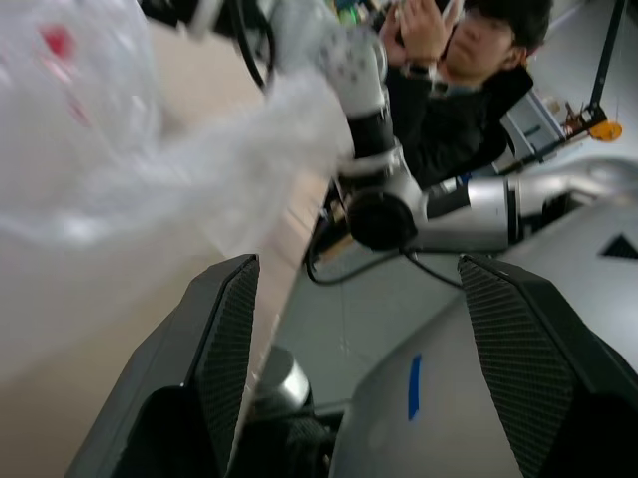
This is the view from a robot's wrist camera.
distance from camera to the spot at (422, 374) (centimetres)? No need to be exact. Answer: 24 cm.
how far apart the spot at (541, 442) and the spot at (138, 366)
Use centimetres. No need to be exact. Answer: 7 cm.
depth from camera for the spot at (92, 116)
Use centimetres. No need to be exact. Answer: 24 cm.
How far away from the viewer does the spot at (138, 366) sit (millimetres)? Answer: 61 mm.
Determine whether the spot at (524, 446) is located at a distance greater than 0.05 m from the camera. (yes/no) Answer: Yes.
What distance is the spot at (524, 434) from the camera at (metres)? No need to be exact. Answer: 0.07 m.
